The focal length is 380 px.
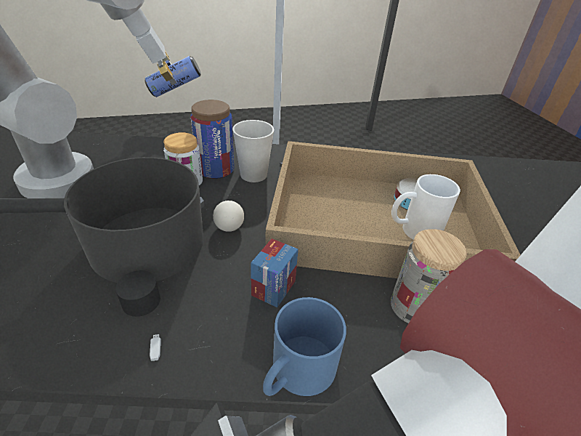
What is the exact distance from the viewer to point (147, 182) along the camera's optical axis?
0.699 m

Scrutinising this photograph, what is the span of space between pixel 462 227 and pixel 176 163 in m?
0.561

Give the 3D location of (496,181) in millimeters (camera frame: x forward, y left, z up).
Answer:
(889, -488, 87)

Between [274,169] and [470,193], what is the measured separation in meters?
0.424

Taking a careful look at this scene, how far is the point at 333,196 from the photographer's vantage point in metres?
0.801

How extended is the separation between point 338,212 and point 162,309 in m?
0.381

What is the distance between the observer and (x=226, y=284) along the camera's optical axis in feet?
1.980

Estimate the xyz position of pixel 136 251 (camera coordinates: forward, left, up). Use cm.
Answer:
(54.9, 22.6, -4.9)

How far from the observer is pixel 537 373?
15.9cm

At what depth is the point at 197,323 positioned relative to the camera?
544mm

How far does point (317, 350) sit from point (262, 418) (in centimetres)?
93.6

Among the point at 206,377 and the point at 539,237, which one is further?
the point at 206,377

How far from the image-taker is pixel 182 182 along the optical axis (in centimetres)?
68.2

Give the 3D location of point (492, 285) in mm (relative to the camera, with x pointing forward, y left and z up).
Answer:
(184, -99, -33)

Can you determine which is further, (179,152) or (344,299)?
(179,152)

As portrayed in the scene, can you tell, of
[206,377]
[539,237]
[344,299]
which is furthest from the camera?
[344,299]

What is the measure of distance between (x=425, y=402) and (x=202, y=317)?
0.430 metres

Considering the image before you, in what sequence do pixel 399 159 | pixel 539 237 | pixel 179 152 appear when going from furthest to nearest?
pixel 399 159
pixel 179 152
pixel 539 237

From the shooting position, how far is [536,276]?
20.0cm

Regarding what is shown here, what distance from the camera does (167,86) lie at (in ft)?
3.101

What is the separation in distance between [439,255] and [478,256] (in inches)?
11.89

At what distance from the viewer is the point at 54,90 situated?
66.0 cm

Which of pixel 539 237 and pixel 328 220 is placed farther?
pixel 328 220
